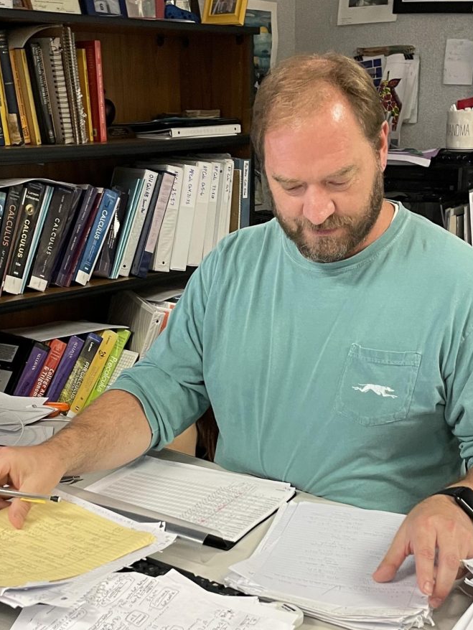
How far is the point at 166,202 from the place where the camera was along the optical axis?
2399 mm

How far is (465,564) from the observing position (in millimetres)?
1029

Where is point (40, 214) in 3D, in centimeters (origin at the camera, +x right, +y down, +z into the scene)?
(-48, -24, 215)

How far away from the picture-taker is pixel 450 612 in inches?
39.6

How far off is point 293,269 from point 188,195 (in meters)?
1.00

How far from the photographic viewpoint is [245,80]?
8.53 ft

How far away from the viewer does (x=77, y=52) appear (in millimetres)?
2190

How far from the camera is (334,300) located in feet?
4.74

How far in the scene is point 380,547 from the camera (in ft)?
3.67

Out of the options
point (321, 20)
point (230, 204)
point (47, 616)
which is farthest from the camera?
point (321, 20)

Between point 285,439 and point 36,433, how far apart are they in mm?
475

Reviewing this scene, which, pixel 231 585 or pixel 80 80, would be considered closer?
pixel 231 585

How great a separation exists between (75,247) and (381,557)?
136 cm

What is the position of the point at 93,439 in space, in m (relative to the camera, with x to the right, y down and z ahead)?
(-0.22, 0.19, 1.36)

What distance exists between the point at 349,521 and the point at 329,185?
0.51 meters

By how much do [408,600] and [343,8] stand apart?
98.1 inches

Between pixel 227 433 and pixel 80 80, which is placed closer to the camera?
pixel 227 433

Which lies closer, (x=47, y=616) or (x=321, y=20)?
(x=47, y=616)

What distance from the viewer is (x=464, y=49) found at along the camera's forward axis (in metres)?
2.83

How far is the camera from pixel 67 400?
7.49ft

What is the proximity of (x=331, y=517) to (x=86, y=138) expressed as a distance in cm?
134

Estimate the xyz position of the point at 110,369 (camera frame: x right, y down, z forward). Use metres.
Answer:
(-0.34, 0.15, 2.37)

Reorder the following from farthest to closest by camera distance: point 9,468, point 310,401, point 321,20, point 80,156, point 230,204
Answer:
point 321,20, point 230,204, point 80,156, point 310,401, point 9,468
